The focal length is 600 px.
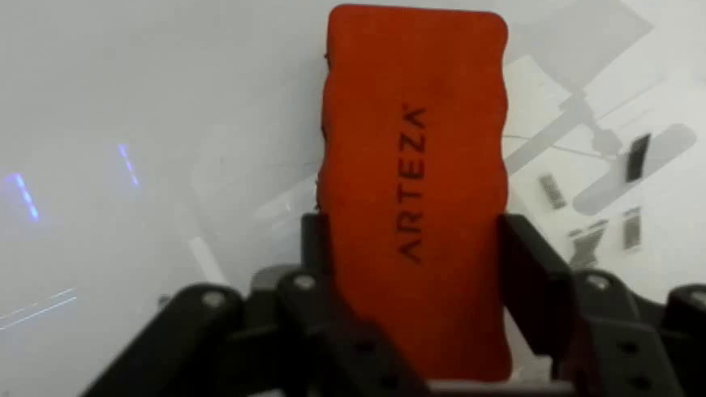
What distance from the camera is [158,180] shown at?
0.213m

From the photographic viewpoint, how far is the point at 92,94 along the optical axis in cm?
21.8

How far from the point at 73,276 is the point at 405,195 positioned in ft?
0.406

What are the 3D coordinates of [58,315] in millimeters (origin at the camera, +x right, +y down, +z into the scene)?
(-103, 41, 203)

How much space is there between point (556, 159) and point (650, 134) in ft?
0.116

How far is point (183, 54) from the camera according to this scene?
8.77 inches

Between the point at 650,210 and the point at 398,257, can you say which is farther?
the point at 650,210

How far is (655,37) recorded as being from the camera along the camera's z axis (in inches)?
9.05

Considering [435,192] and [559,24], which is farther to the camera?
[559,24]

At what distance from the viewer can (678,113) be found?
0.740ft

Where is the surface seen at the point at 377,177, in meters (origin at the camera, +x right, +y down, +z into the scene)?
(0.007, -0.006, 0.166)

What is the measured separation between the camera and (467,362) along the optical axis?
0.160m

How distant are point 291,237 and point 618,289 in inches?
4.44

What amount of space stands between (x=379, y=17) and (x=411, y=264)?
2.86 inches

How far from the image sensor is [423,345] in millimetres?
160

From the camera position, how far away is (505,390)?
0.099 m

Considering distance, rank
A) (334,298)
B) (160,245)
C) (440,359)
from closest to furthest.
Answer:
1. (334,298)
2. (440,359)
3. (160,245)

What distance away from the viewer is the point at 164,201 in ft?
0.696

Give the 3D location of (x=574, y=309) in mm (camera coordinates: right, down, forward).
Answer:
(42, 21, 119)

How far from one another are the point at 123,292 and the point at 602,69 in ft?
0.629

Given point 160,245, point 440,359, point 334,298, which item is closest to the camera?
point 334,298

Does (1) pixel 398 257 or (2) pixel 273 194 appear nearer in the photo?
(1) pixel 398 257
